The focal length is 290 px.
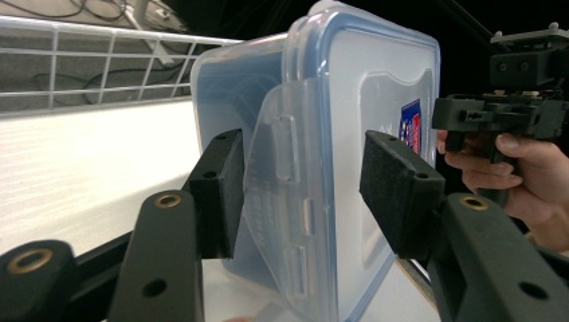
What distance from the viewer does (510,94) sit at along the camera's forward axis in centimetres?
25.9

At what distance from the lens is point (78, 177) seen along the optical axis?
0.34 meters

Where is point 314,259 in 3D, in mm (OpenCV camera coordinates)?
(12, 40, 119)

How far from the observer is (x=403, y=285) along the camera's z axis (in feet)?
1.73

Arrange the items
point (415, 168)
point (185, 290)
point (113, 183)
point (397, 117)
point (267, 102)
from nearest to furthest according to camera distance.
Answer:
point (185, 290) < point (415, 168) < point (267, 102) < point (397, 117) < point (113, 183)

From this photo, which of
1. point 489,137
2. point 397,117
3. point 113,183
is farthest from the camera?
point 113,183

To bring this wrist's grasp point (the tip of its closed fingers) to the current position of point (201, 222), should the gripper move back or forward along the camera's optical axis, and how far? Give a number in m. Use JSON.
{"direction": "back", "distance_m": 0.026}

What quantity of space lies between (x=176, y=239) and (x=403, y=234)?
6.2 cm

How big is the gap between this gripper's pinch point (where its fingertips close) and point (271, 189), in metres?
0.02

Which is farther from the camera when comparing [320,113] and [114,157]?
[114,157]

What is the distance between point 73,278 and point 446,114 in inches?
9.33

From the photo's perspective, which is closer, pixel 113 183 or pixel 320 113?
pixel 320 113

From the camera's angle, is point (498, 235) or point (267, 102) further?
point (267, 102)

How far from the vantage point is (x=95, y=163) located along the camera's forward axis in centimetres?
36.0

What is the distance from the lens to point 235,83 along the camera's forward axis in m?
0.13

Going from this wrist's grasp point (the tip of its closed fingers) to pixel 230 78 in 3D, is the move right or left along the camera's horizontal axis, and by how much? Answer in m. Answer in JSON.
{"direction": "left", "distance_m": 0.029}

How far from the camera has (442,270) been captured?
0.243 ft

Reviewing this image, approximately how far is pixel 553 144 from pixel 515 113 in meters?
0.06

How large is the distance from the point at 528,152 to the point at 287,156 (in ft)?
0.78

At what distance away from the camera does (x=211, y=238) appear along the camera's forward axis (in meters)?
0.09

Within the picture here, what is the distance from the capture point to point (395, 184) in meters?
0.09

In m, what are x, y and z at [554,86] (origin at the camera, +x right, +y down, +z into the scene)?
(0.237, -0.066, 0.254)

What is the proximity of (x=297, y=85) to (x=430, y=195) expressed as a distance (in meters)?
0.05

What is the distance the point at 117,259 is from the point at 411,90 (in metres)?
0.21

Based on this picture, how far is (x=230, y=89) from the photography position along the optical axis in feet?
0.44

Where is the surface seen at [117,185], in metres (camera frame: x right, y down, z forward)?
(-0.206, 0.030, 0.357)

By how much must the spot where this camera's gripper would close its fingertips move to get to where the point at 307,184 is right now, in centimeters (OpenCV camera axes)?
(0.4, 1.3, -0.1)
